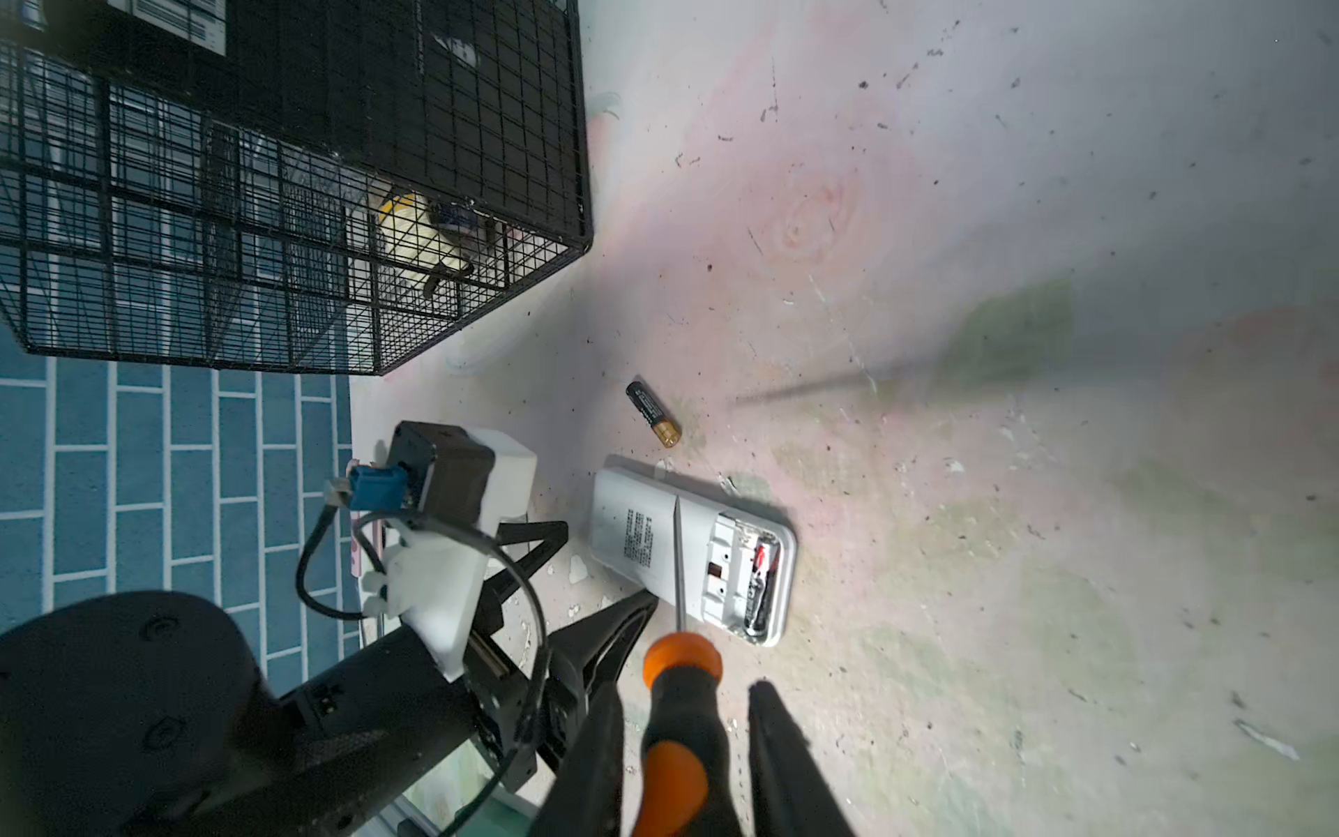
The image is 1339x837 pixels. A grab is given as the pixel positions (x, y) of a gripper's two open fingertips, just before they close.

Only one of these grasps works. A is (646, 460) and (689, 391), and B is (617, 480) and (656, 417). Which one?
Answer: A

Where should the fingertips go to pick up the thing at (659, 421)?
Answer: [[643, 433], [671, 390]]

